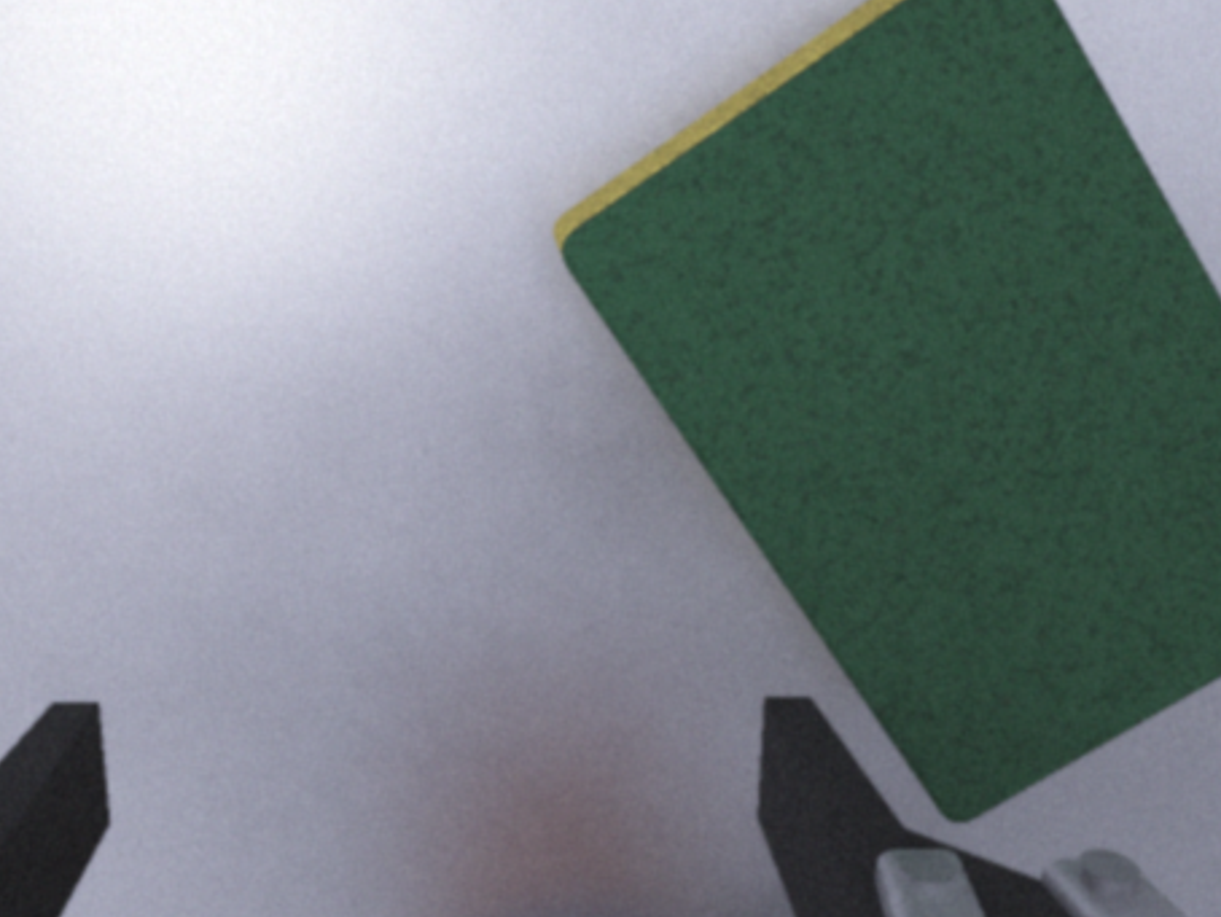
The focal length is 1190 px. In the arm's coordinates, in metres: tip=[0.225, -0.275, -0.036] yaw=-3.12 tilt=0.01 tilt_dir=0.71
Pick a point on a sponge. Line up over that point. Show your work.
Sponge: at (966, 380)
Spot straight below the gripper: (450, 583)
Gap right in the picture ≈ 0.066 m
Gap up in the picture ≈ 0.039 m
Picture right, in the arm's axes = (cos(yaw), sin(yaw)) = (cos(-3.12), sin(-3.12)) = (-1.000, -0.022)
Picture up, in the arm's axes = (-sin(yaw), cos(yaw)) = (0.022, -1.000)
Move = gap right × picture right + gap up × picture up = 0.066 × (-1.000, -0.022) + 0.039 × (0.022, -1.000) = (-0.065, -0.040) m
New position = tip + move = (0.225, -0.275) + (-0.065, -0.040) = (0.160, -0.315) m
Distance to move = √((-0.065)² + (-0.040)²) = 0.076 m
Lined up before the move (within 0.02 m)? 0.076 ≥ 0.02, so no
